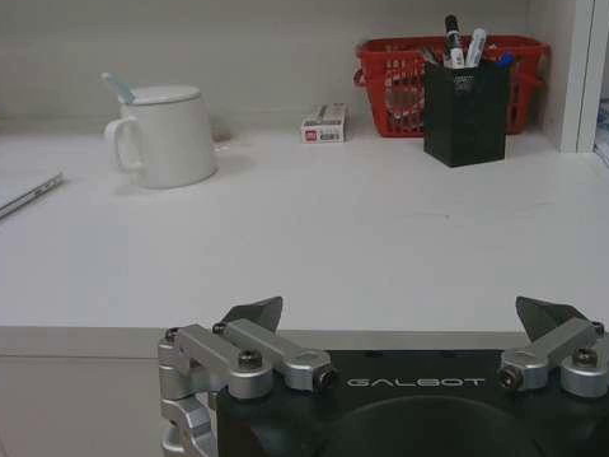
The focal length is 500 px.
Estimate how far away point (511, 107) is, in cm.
64.8
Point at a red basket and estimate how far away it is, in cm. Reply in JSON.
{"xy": [398, 84], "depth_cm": 63.2}
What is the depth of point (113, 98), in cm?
84.5
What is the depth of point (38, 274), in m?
0.373
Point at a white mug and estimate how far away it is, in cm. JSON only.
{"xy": [167, 138], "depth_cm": 51.2}
